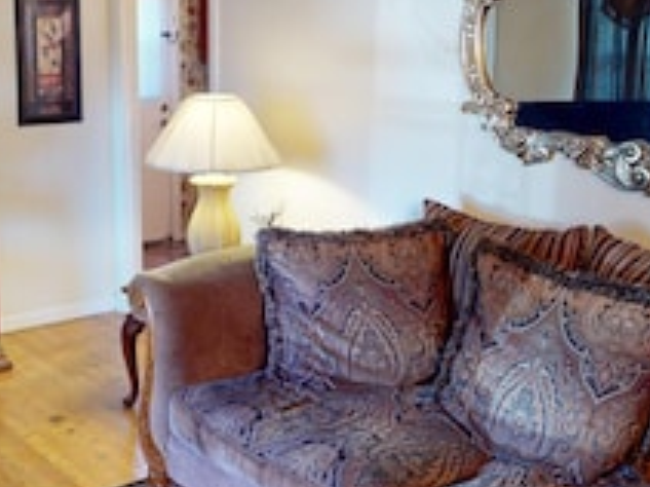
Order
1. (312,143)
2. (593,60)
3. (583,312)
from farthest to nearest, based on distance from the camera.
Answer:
(312,143)
(593,60)
(583,312)

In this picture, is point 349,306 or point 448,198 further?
point 448,198

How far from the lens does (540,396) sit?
2.37 meters

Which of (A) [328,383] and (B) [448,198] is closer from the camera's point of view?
(A) [328,383]

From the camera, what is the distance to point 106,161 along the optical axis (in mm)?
4794

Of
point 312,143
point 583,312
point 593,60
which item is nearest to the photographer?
point 583,312

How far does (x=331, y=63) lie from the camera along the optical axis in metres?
3.63

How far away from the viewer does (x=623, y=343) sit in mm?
2310

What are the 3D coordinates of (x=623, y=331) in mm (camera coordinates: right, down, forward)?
(679, 198, 2320)

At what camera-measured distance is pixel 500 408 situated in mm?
2427

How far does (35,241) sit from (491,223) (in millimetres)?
2549

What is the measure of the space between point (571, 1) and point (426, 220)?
784 mm

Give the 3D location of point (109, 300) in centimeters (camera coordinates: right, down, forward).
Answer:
(-118, 31, 499)

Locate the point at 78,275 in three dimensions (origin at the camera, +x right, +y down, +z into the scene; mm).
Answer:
(-1307, 171, 4840)

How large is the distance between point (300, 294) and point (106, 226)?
93.5 inches

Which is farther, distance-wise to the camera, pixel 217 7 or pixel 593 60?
pixel 217 7

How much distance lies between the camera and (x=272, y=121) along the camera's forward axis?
3.92 meters

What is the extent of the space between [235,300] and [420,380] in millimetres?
595

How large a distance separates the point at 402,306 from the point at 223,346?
0.55 meters

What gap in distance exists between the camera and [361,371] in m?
2.73

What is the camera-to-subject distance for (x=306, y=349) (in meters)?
2.78

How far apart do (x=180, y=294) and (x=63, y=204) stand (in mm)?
2130

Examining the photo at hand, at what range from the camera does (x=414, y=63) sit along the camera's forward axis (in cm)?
332
